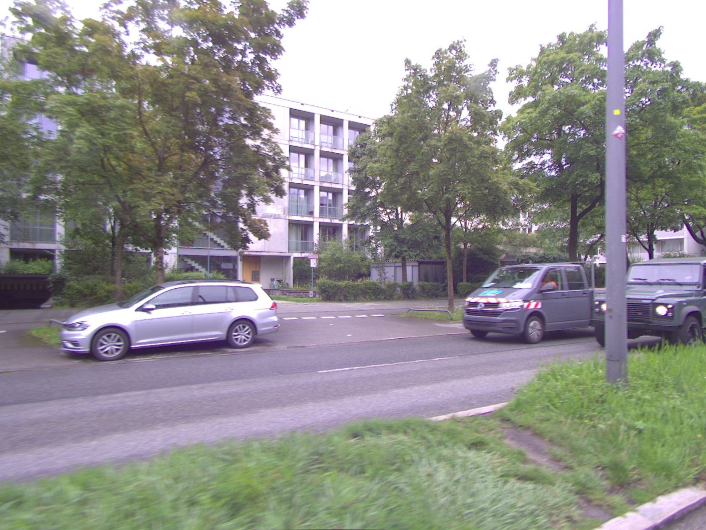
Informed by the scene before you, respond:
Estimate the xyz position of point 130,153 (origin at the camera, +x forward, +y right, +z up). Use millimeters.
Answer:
(13178, -6858, 3284)

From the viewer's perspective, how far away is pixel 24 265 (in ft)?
82.5

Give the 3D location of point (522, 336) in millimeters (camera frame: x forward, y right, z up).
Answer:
(11080, 4254, -1729)

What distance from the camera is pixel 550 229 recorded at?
3573 cm

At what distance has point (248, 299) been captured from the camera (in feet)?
33.0

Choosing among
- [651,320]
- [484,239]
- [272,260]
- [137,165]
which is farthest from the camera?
[272,260]

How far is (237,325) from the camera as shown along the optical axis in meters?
9.76

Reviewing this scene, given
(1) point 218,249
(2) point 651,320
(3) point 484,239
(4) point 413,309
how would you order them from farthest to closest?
(1) point 218,249, (3) point 484,239, (4) point 413,309, (2) point 651,320

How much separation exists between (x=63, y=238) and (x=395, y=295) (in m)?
18.8

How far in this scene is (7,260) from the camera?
25270 millimetres

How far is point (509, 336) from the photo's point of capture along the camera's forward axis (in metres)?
11.1

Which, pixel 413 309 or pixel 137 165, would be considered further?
pixel 413 309

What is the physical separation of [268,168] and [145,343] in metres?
5.68

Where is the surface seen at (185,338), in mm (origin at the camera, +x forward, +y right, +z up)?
(9188, -3594, -1515)

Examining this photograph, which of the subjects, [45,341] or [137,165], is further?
[137,165]

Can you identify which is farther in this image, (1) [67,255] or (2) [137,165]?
(1) [67,255]

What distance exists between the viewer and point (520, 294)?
11.0 m

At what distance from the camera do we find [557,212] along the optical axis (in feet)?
126

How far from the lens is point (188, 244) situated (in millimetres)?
32602

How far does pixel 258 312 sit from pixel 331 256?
18.0m

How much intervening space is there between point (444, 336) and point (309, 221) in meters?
29.1

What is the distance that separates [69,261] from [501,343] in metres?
23.8

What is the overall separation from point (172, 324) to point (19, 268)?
22661 millimetres
